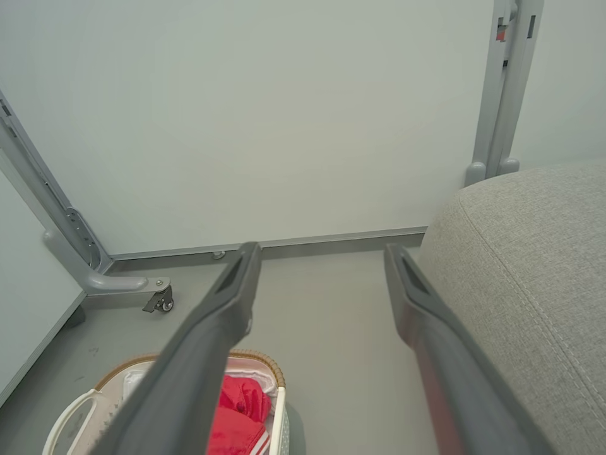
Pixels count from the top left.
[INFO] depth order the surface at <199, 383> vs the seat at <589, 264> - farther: seat at <589, 264>
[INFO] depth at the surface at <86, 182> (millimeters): 740
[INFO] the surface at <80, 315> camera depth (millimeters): 792
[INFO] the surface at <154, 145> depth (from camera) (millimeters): 676
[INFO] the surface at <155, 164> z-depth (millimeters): 703
